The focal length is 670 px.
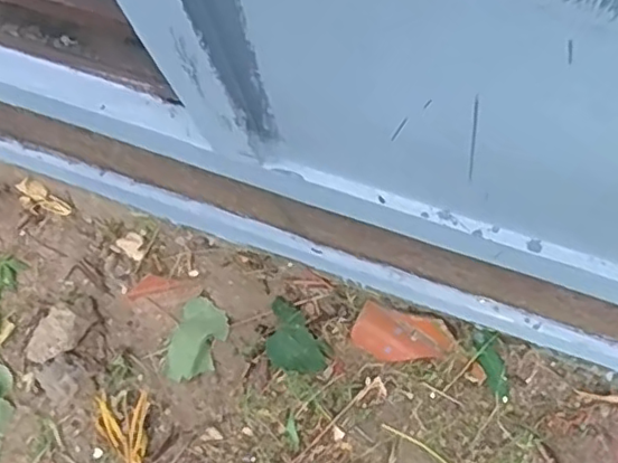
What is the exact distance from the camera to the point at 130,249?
3.989 feet

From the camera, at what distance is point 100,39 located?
1.999 feet

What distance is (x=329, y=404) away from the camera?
1119 millimetres

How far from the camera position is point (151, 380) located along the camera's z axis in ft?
3.810

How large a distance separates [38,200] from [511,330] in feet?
2.850

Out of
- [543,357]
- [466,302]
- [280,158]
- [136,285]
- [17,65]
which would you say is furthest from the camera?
[136,285]

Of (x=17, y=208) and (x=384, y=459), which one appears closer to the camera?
(x=384, y=459)

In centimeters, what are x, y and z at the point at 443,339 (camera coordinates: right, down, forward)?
(22.5, 18.0, 111.3)

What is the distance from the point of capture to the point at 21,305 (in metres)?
1.209

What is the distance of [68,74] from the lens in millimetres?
637

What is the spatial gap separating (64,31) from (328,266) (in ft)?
1.698

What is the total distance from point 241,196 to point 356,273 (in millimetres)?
220

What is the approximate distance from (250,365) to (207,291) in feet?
0.506

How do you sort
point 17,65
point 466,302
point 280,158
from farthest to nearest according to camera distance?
point 466,302, point 17,65, point 280,158

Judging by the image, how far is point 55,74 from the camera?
640 mm

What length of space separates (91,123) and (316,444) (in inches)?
26.32

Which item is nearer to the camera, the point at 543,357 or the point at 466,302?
the point at 466,302

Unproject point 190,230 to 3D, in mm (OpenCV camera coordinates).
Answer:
(-208, -1, 1186)

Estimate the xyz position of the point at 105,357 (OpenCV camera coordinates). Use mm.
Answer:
(-357, 222, 1189)

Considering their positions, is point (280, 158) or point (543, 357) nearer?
point (280, 158)

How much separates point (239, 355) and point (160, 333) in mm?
153

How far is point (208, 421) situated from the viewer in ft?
3.755

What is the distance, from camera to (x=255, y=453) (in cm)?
112.5
